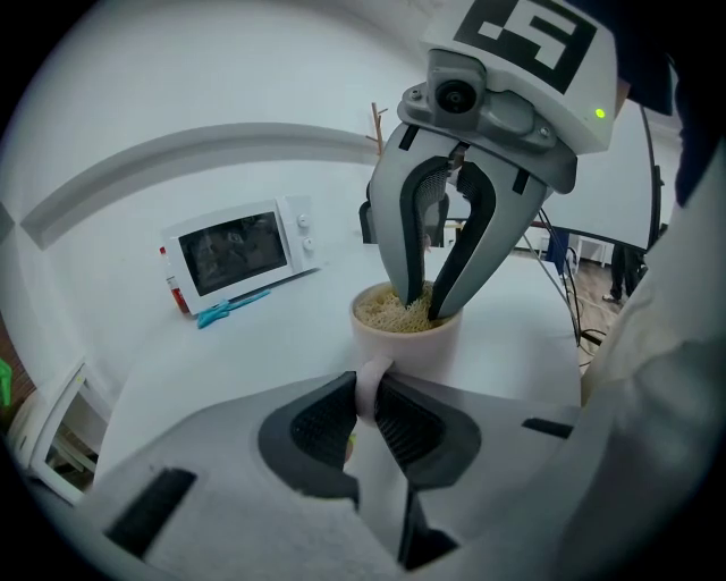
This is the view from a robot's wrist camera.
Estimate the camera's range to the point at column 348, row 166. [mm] Maybe 1037 mm.
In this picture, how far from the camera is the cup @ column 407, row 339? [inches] Looks like 4.0 in.
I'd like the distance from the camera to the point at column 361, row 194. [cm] The camera is 115.4 cm from the point at column 361, row 194.
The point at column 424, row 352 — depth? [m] 0.102 m.
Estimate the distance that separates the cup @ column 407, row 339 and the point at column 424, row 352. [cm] About 1.5 cm.
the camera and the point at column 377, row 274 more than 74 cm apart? no
